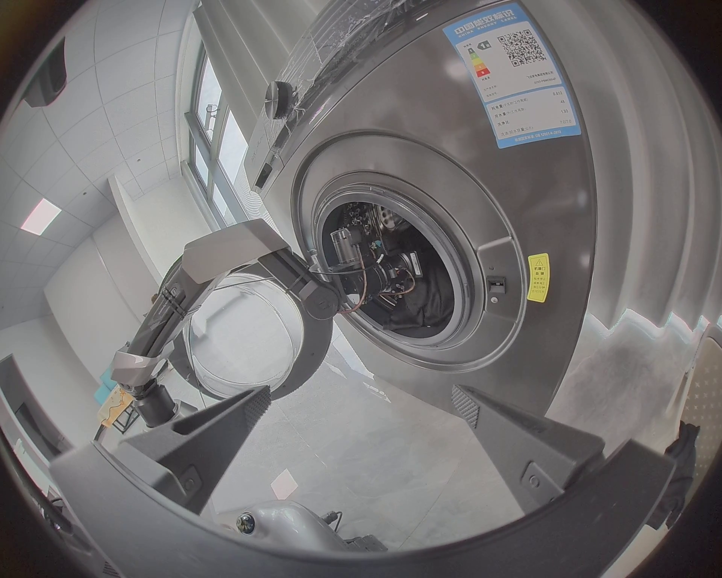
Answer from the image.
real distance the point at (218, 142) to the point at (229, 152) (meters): 0.200
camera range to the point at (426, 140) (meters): 0.145
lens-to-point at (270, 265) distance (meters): 0.263
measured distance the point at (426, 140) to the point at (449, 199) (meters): 0.060
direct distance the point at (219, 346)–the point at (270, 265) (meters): 0.301
